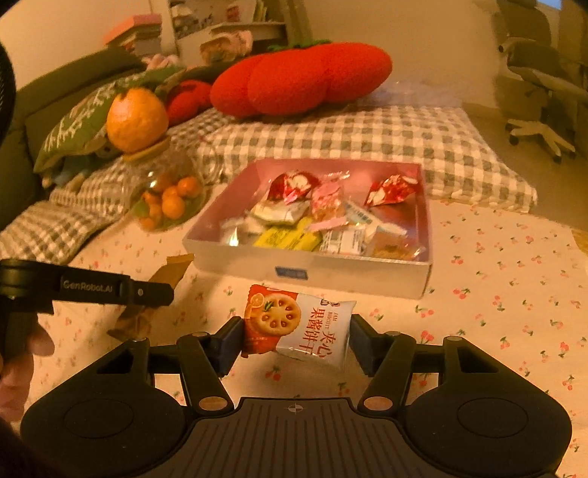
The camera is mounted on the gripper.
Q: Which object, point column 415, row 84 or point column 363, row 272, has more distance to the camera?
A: Point column 415, row 84.
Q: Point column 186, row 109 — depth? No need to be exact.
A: About 699 millimetres.
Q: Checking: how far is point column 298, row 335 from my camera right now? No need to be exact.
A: About 127 millimetres.
